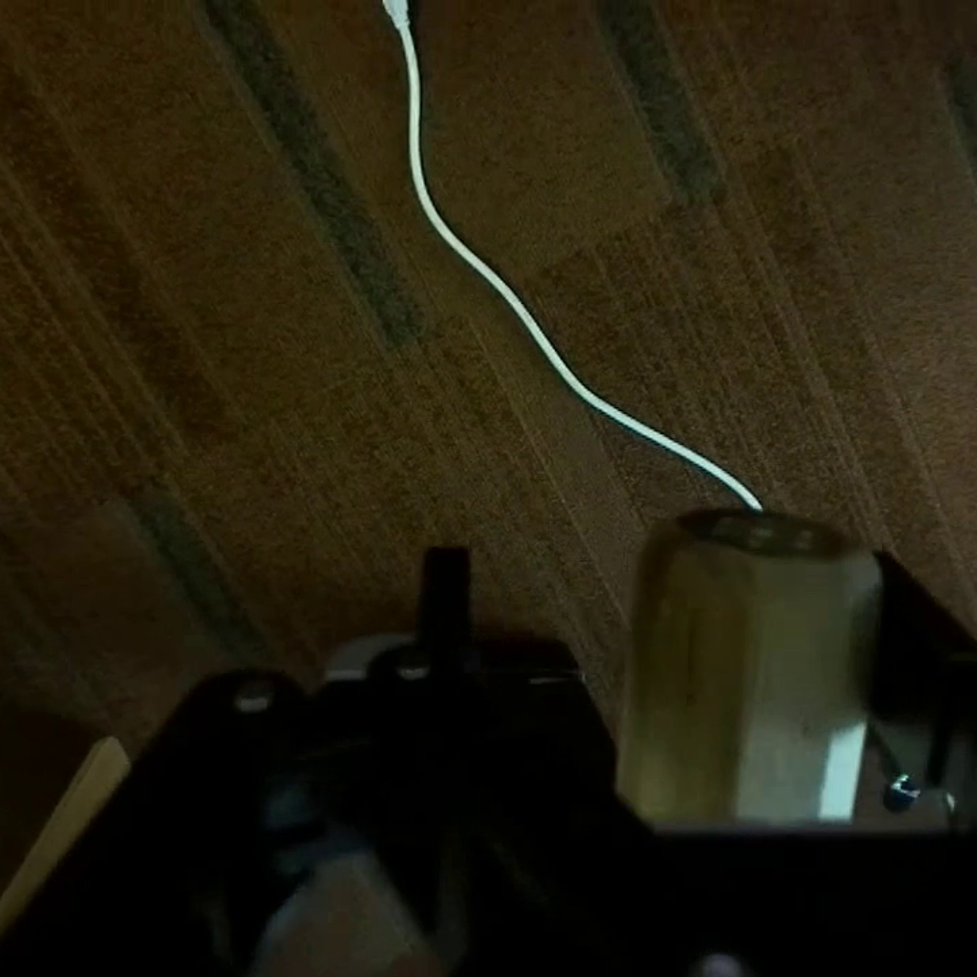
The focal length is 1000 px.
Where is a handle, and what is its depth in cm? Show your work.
Position in the image: (742, 677)
Edge pixels: (628, 659), (867, 685)
Apparent size = √((867 − 628)² + (685 − 659)²) = 240 px
True size ≈ 3.5 cm
Distance from the camera = focal length × true size / apparent size = 1000 × 3.5 / 240 = 14.6 cm
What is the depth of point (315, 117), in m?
0.908
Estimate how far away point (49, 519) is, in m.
0.964
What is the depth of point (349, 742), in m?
0.115
